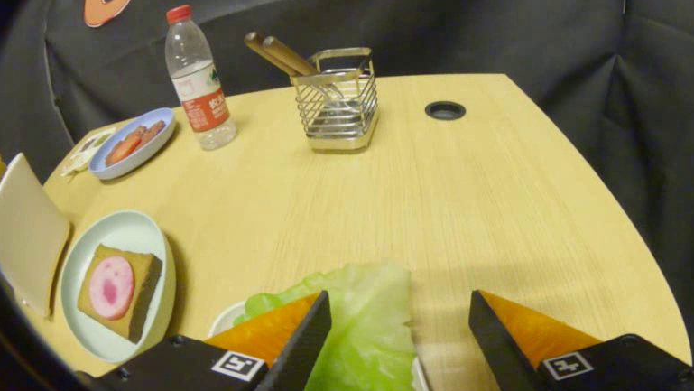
Can you tell how far the point at column 186, row 133 is from the camera in inches? Leave out the unit. -> 17.9
Camera-to-point at column 191, row 241 range in inches? Leave out the unit. -> 10.2
What is the Euclidean distance between the point at column 235, row 189 and the point at column 319, row 246 in inches? Leave out the unit. -> 5.4
Could you work out the distance between the point at column 191, row 120 and the point at column 551, row 82 in inches? Leave out the unit. -> 29.6
What distance separates the point at column 191, row 120 from the camera in inches? Leave out the unit. -> 13.7
Which is at a greater distance from the camera, the point at column 319, row 246 or the point at column 551, row 82? -> point at column 551, row 82
